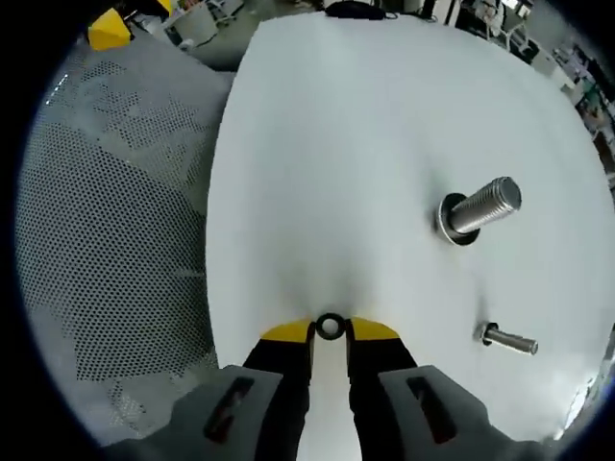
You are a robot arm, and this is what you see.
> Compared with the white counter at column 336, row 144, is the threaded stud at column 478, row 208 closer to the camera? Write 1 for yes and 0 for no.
1
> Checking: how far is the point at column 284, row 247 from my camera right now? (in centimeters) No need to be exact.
14 centimeters.
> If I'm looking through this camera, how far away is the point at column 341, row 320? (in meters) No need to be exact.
0.12 meters.
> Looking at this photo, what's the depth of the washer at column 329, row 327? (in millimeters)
122 millimeters.
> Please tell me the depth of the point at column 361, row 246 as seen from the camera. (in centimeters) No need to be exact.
13 centimeters.
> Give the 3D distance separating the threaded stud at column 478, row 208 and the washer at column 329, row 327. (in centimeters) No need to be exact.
11 centimeters.
